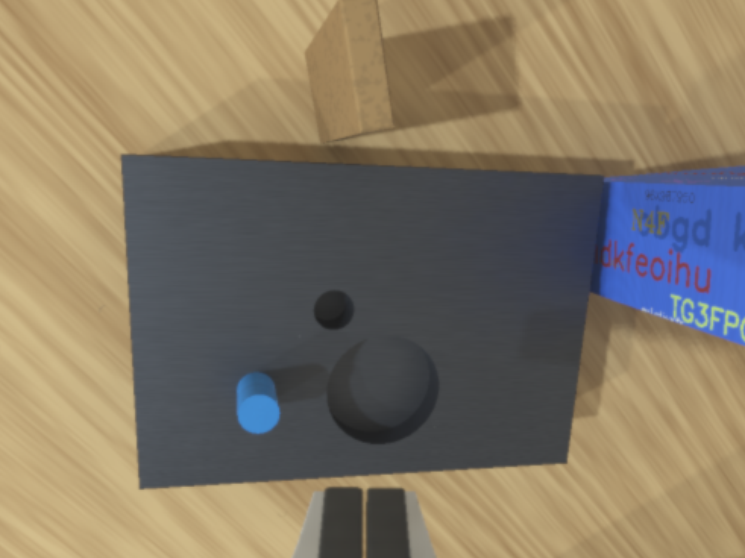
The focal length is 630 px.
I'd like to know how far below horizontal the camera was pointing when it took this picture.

74 degrees

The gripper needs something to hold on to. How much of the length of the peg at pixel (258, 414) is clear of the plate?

2.5 cm

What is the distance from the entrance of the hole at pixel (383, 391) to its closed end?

1.3 cm

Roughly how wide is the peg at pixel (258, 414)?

1.4 cm

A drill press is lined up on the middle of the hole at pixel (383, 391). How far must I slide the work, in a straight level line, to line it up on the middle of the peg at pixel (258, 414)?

5.0 cm

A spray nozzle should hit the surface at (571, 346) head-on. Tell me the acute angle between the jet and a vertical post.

0 degrees

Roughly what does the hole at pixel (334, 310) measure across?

1.6 cm

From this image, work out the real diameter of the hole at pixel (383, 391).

4.6 cm

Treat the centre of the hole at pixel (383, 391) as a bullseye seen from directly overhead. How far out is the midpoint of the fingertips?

3.1 cm

